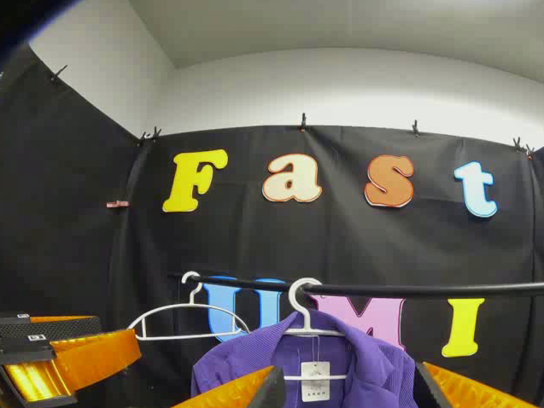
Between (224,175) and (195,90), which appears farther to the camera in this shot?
(195,90)

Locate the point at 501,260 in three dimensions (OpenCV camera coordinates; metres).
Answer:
(0.862, 0.222, 0.742)

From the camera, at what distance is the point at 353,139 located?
1096 millimetres

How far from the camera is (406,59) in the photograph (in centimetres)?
163.7

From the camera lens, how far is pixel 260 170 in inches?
43.32

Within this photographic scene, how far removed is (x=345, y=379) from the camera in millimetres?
347

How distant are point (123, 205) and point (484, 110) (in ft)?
7.067

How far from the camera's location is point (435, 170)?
0.965 m

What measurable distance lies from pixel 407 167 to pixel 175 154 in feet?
3.368

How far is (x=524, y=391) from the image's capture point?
41.5cm

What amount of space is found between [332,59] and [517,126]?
4.670ft

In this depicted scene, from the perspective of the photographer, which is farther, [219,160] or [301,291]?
[219,160]

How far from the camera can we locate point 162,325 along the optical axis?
0.940 metres

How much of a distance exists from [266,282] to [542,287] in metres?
0.426

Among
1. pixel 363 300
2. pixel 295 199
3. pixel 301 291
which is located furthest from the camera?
pixel 295 199

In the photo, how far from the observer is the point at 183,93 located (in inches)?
73.70

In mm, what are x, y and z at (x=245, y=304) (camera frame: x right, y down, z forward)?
(-108, 392, 903)

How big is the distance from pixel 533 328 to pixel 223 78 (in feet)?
8.048

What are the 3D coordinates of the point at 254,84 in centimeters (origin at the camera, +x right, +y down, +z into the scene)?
(-17.1, -93.9, 175.0)

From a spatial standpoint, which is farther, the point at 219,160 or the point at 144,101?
the point at 144,101

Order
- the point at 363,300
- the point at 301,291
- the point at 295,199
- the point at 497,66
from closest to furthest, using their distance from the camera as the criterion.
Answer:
the point at 301,291, the point at 363,300, the point at 295,199, the point at 497,66

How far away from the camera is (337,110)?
148.6cm

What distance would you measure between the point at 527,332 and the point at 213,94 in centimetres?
234.0
